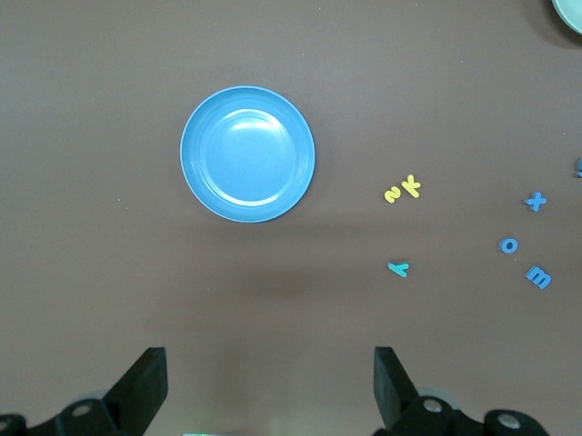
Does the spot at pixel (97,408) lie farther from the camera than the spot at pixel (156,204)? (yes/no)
No.
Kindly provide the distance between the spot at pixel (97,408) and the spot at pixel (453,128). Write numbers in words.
Five hundred fifty-three millimetres.
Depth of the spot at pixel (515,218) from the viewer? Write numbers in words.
Five hundred fifty-five millimetres.
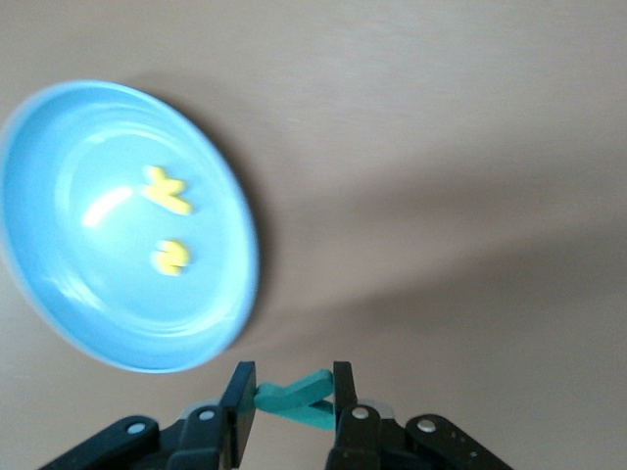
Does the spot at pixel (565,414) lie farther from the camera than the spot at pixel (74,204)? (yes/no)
No.
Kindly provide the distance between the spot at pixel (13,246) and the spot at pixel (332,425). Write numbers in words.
Two hundred sixty-eight millimetres.
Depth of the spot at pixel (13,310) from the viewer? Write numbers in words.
Three hundred twenty-eight millimetres.
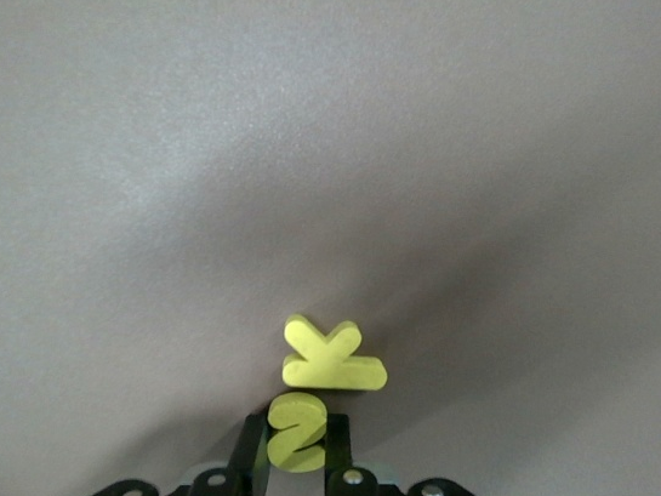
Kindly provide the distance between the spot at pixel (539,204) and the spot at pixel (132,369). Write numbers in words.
One hundred forty-three millimetres.
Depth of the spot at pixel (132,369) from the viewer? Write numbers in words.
One hundred fifty millimetres.
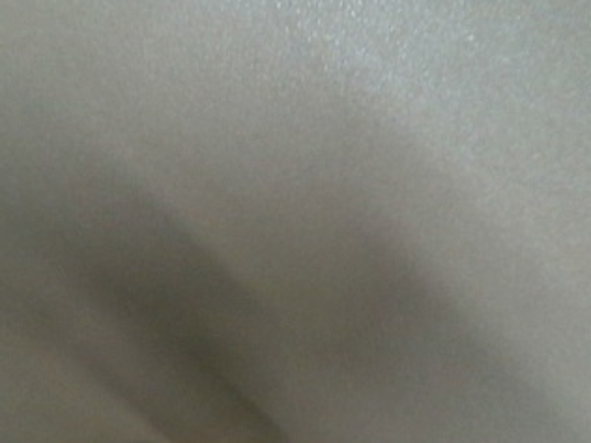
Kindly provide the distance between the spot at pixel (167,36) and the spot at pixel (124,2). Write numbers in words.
Eleven millimetres.
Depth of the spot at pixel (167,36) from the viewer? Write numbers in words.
One hundred fifty-two millimetres.
